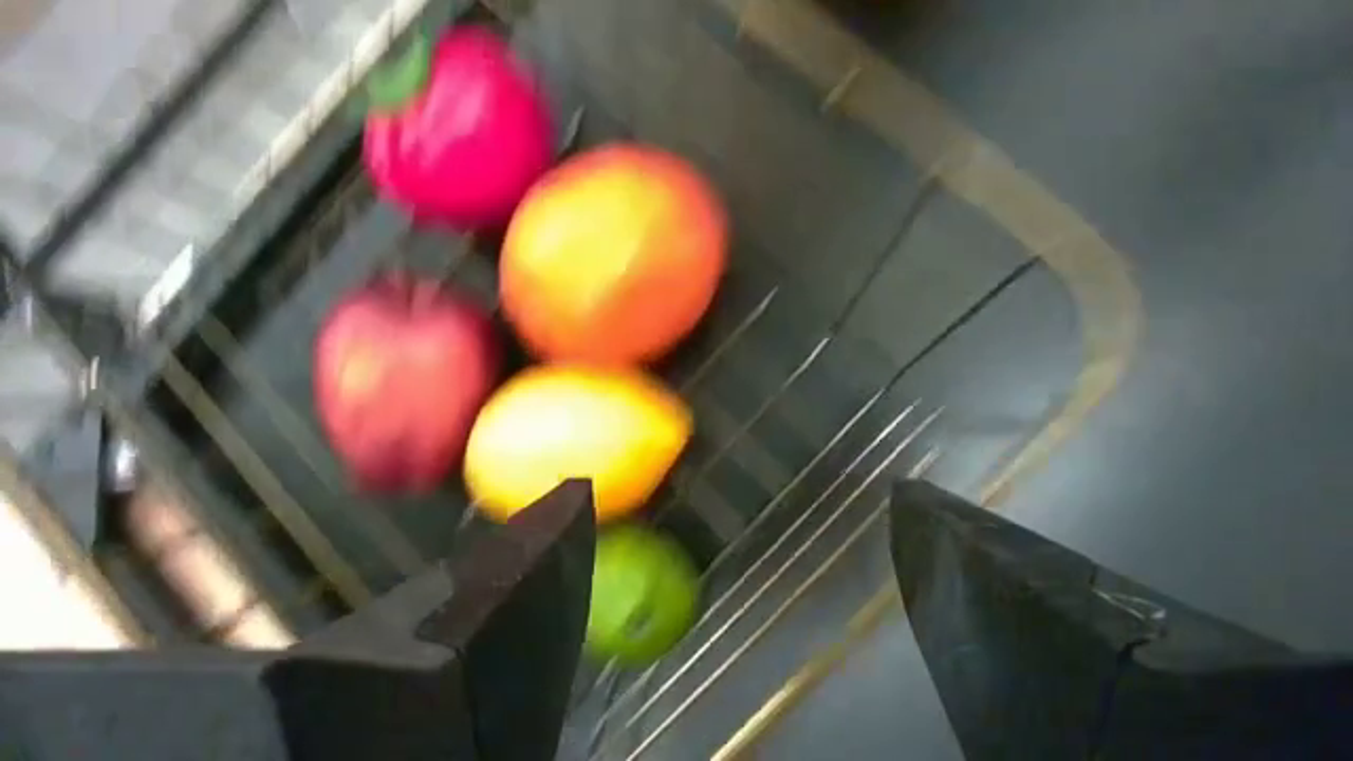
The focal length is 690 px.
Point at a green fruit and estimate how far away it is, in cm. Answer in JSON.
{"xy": [641, 592], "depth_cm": 22.7}
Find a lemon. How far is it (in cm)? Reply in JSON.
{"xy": [578, 436], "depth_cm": 23.0}
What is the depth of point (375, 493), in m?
0.299
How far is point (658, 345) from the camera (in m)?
0.243
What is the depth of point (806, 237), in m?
0.277
